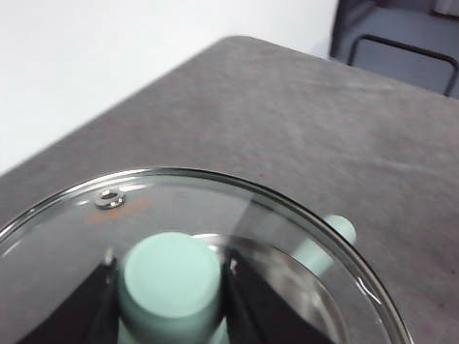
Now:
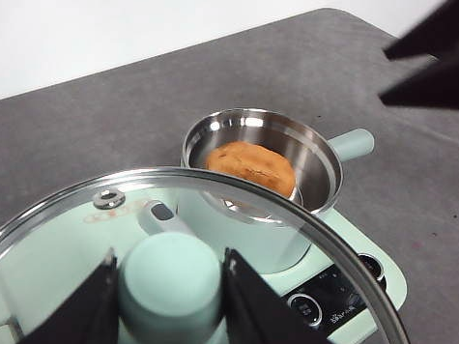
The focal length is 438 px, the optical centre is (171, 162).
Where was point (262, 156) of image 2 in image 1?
hidden
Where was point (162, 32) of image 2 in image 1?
[51, 115]
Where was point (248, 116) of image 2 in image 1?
hidden
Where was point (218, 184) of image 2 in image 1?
moved
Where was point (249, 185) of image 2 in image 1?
moved
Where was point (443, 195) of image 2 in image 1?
[429, 246]
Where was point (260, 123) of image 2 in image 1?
hidden
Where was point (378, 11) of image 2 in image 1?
[278, 25]
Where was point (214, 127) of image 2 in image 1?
hidden
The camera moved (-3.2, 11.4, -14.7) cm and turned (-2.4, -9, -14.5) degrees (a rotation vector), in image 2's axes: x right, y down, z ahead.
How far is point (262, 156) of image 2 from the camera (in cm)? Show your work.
Match in image 1: hidden, so can't triangulate
Estimated depth ≈ 44.4 cm
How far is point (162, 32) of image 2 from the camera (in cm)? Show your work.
Match in image 1: (51, 115)
Lens distortion: small
Without the rotation = (51, 115) rotated by (2.4, 9, 14.5) degrees = (139, 79)
Parallax in y = 79 - 32 = 47 px
Pixels from centre = 79 - 162 = -83 px
Depth = (focal length × move down - pixels from centre × move ahead) / parallax = (438 × 11.4 - (-83) × (-14.7)) / 47 = (4993.2 - 1220.1) / 47 = 3773.1 / 47 = 80.3 cm
